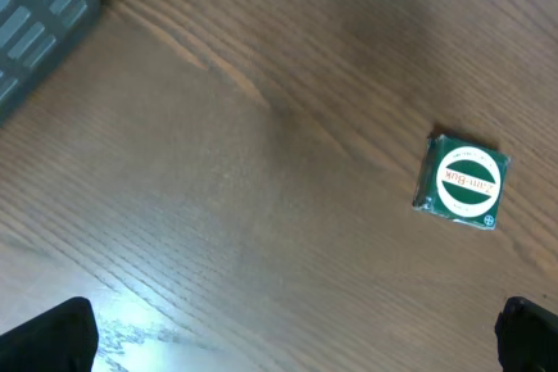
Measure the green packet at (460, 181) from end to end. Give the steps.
Actual size ≈ 6.4 cm
Endpoints: (420, 171), (500, 192)
Apparent size = √((500 - 420)² + (192 - 171)²) = 83 px
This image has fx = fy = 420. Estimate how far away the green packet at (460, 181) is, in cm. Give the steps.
Distance from the camera = focal length × actual size / apparent size = 420 × 6.4 / 83 = 32.4 cm
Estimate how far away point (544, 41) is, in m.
0.383
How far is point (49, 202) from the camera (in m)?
0.311
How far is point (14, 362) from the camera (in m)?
0.069
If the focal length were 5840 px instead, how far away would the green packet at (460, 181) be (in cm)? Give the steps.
Distance from the camera = focal length × actual size / apparent size = 5840 × 6.4 / 83 = 450.3 cm
